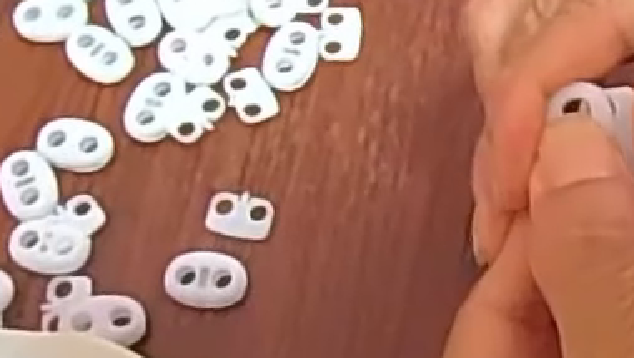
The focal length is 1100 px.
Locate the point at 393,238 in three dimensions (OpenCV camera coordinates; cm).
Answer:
(2.2, 1.7, 31.2)

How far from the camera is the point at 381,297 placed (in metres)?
0.304

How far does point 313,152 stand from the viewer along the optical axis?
32.6cm

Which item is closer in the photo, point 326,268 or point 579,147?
point 579,147

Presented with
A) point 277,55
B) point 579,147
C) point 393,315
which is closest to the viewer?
point 579,147

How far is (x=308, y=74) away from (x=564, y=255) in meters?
0.155

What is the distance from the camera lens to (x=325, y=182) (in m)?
0.322

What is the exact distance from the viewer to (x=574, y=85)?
0.217 m

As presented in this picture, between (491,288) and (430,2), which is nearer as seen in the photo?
(491,288)

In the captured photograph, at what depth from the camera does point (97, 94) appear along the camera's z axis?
341mm

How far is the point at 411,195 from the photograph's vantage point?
1.038ft

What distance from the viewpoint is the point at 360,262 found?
31.0 centimetres

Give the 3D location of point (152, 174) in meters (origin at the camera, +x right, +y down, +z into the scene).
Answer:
(-0.048, -0.001, 0.328)

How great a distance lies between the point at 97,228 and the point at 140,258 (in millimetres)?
16

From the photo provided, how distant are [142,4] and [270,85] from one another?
50 mm

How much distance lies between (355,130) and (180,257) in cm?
6.4

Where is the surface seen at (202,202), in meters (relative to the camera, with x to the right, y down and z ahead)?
(-0.033, 0.007, 0.322)

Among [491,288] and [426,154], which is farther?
[426,154]

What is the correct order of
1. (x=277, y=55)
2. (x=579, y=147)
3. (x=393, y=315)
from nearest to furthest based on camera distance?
(x=579, y=147) < (x=393, y=315) < (x=277, y=55)

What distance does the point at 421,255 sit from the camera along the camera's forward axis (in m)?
0.309

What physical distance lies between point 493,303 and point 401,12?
0.145m

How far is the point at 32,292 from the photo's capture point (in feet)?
1.038

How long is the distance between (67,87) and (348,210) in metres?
0.097
